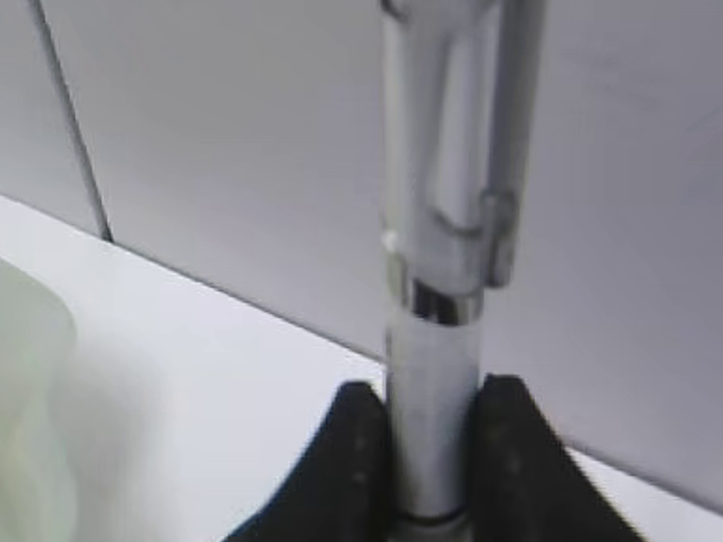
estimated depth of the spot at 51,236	405 millimeters
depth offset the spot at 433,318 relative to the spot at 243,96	-184 millimeters
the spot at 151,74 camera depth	312 millimeters
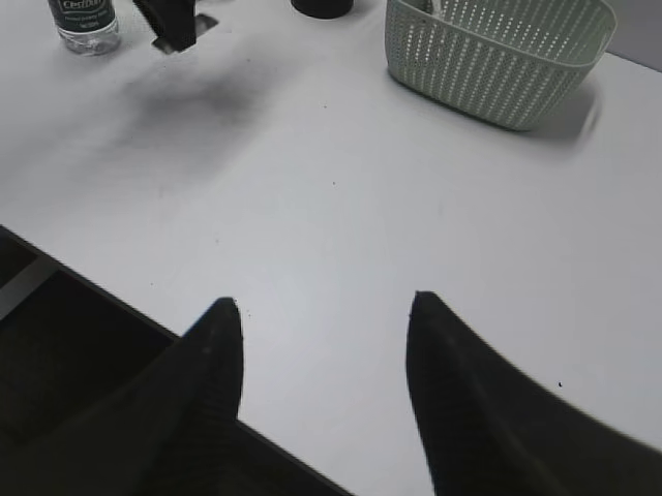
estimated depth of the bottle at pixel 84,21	498 millimeters
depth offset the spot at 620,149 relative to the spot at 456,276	104 millimeters
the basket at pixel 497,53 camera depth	441 millimeters
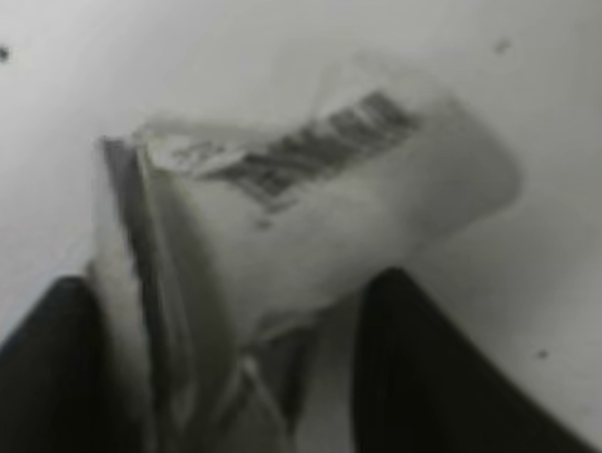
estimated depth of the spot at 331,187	105 millimeters
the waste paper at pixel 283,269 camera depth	104 millimeters
